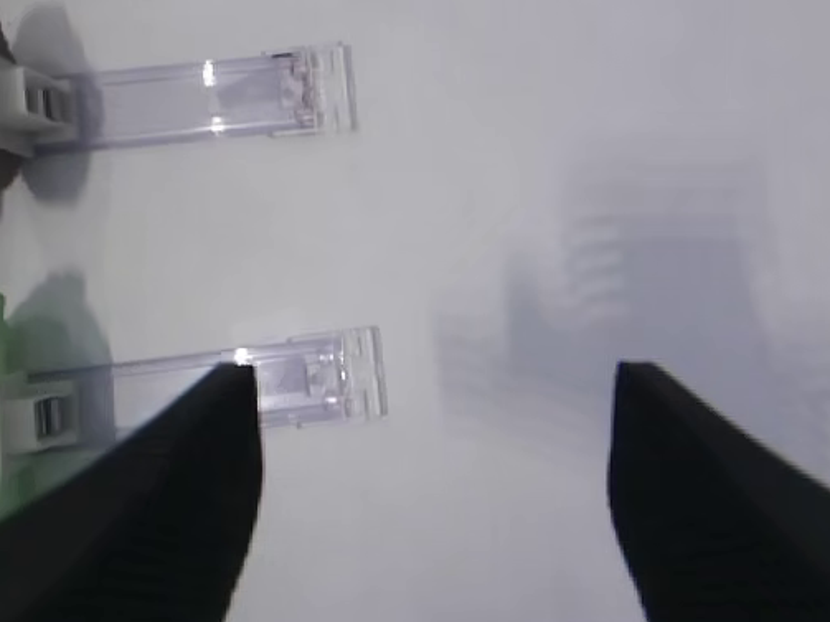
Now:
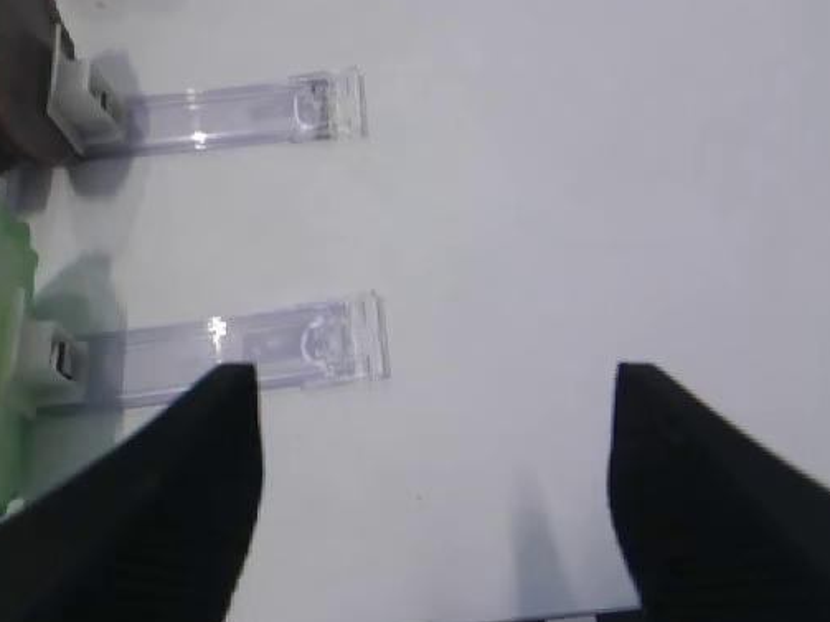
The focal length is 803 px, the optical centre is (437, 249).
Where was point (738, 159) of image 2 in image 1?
[769, 168]
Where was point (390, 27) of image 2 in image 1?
out of view
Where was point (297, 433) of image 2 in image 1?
[296, 472]
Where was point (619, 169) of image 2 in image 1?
[637, 177]
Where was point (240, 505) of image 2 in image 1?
on the gripper
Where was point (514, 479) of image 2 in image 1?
[507, 519]
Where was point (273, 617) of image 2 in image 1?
out of view
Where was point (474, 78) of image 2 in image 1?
[478, 52]
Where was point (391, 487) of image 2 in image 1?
[390, 526]
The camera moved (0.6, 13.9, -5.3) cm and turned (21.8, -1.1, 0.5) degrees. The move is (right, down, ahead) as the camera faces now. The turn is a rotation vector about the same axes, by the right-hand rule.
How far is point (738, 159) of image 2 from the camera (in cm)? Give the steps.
Same point in image 1: (769, 168)
Lens distortion: small
With the camera's turn undone = (769, 168) rotated by (-21.8, 1.1, -0.5) degrees = (800, 477)
Disparity in y = 477 - 159 = 318 px
Pixels from centre = 477 - 249 = 228 px
Depth = (focal length * move down - pixels from centre * move ahead) / disparity = (803 * 13.9 - 228 * (-5.3)) / 318 = (11161.7 - (-1208.4)) / 318 = 12370.1 / 318 = 38.9 cm
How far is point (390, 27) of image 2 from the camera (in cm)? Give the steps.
Same point in image 1: out of view, so can't triangulate
Depth ≈ 43.0 cm
